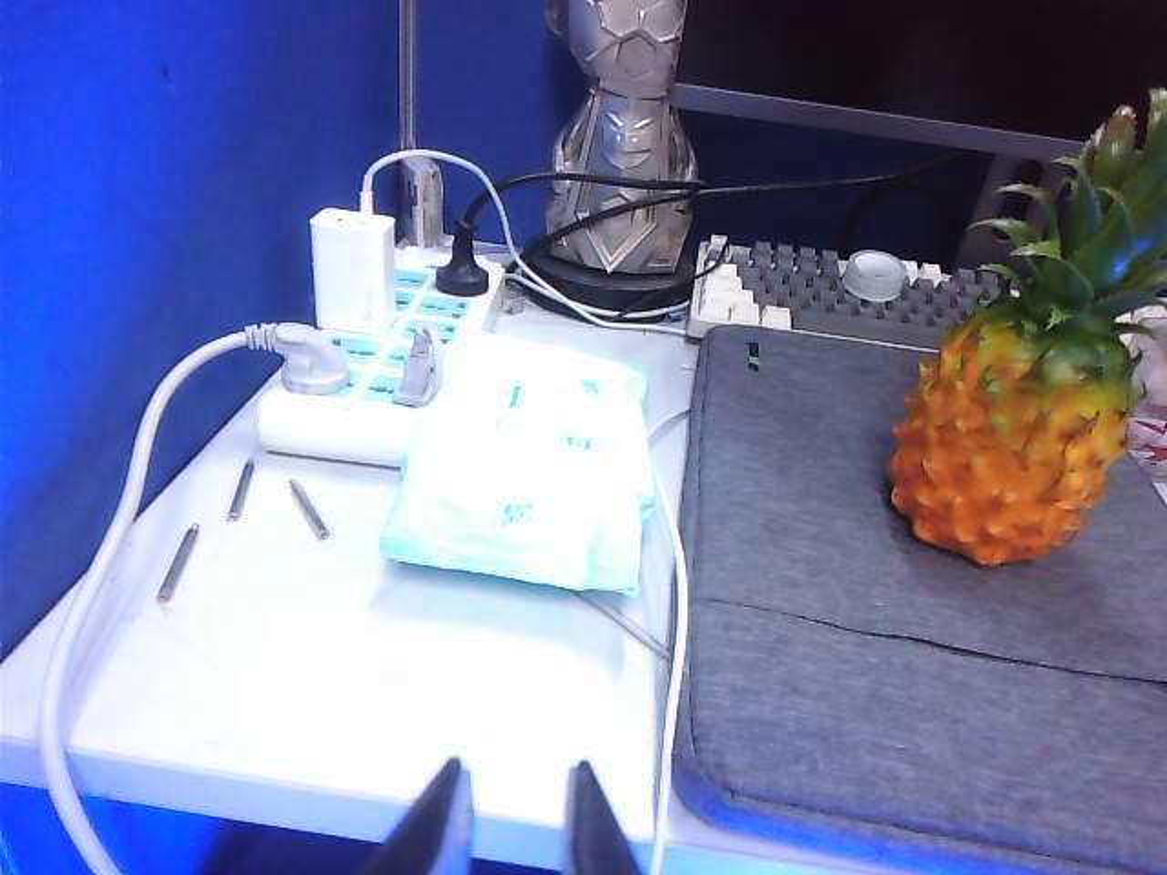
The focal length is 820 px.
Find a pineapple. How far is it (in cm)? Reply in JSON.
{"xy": [1011, 436], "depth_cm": 37.2}
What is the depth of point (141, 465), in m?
0.373
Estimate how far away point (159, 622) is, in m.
0.343
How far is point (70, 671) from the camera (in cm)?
31.5
